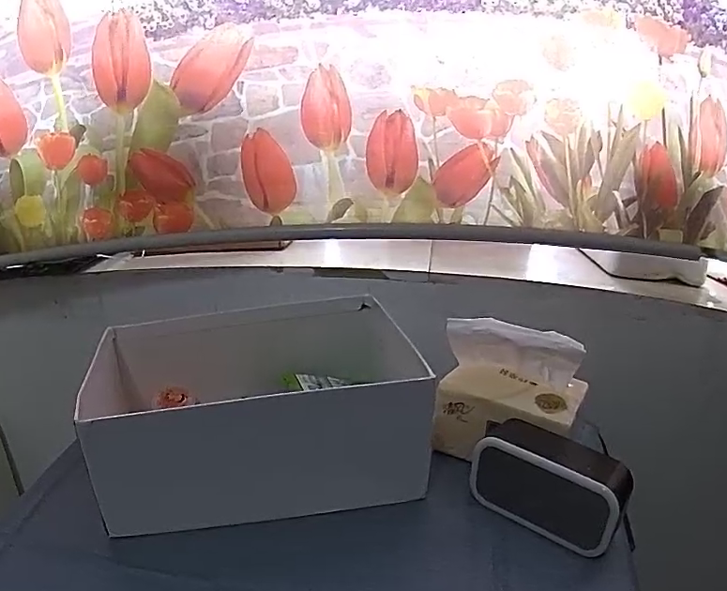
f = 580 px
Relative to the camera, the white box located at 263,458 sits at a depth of 17.1 inches.
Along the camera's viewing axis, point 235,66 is 24.5 inches out.
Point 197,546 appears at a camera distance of 16.7 inches.
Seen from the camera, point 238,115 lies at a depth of 25.3 inches.
